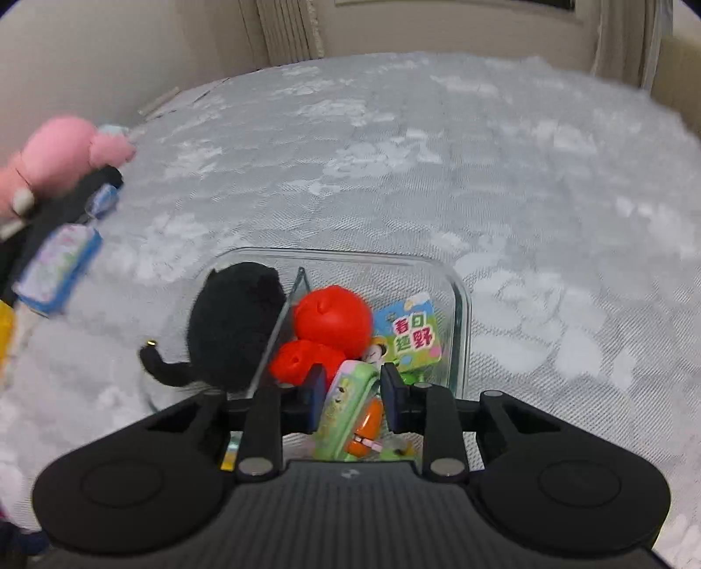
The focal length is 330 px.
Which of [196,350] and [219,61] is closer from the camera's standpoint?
[196,350]

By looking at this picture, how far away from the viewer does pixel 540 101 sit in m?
0.495

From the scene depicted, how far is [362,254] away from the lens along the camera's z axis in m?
0.284

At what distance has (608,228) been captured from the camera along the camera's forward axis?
26.3cm

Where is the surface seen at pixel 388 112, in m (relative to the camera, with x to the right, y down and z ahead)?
(0.065, -0.312, 0.490)

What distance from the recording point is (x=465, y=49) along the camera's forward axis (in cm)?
134.6

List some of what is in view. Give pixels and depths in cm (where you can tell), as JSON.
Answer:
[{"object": "glass container", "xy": [459, 289]}, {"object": "red plastic toy", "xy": [329, 333], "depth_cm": 18.7}, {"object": "green card pack", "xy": [346, 407], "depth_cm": 13.8}, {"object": "black plush toy", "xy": [237, 324], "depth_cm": 18.5}]

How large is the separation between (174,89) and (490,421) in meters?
1.518

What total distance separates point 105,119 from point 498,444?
4.309 ft

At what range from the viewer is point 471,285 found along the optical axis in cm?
24.6

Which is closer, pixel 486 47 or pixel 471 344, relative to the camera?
pixel 471 344

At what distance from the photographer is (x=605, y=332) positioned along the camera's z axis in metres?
0.198

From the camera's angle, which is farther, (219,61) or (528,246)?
(219,61)

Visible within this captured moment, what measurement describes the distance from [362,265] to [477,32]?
1.856m

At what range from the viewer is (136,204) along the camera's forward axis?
1.431ft

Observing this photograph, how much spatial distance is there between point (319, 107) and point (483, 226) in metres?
0.444

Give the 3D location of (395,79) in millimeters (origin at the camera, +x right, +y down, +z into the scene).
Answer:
(106, -501, 630)

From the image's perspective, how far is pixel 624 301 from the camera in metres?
0.210
